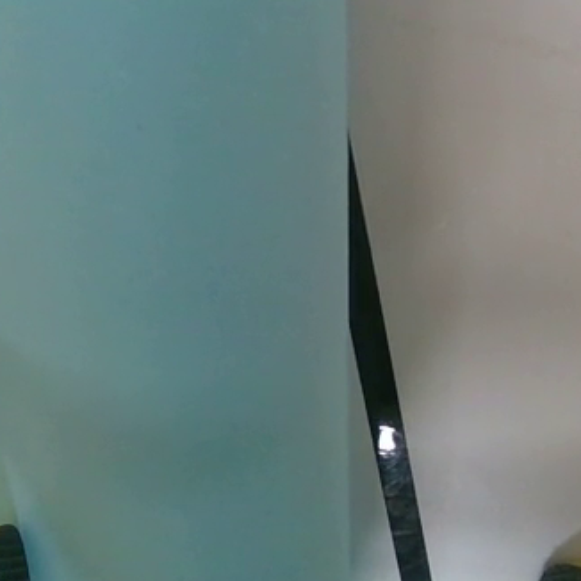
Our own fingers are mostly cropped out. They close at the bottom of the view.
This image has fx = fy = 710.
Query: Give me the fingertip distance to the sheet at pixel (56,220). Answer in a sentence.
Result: Measured from the fingertips, the sheet is 54mm away.
